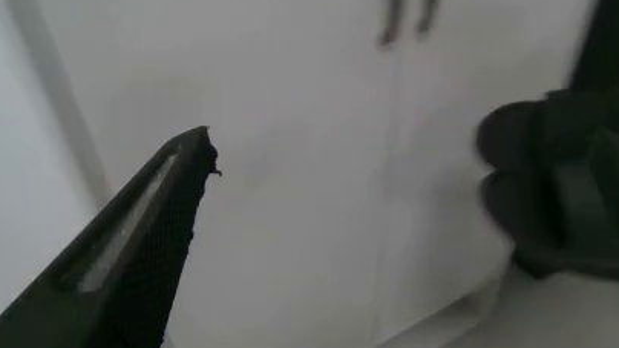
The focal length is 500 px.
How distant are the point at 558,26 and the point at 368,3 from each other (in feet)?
0.67

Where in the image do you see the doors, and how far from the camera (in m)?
[288, 111], 0.280 m

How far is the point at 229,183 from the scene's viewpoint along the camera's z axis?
28.4cm

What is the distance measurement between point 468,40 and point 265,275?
212 mm

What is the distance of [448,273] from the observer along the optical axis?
498 mm

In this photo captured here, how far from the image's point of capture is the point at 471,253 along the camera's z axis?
1.651ft

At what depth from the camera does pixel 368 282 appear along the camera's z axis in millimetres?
424

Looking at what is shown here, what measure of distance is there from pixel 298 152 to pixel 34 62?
14.3cm

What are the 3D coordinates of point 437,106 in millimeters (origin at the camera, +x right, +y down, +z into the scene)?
(91, -48, 347)

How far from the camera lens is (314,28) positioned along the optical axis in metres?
0.26

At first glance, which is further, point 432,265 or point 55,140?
point 432,265

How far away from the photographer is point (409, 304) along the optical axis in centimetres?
48.8

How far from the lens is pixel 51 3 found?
19.3cm

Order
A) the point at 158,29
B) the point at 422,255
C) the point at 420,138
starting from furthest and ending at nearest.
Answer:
the point at 422,255, the point at 420,138, the point at 158,29

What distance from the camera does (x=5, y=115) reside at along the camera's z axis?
0.671 ft

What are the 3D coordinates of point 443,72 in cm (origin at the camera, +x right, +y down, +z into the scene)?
(9.2, -6.9, 33.3)

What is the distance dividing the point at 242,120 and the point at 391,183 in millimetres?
141

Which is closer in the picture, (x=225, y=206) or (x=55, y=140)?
(x=55, y=140)
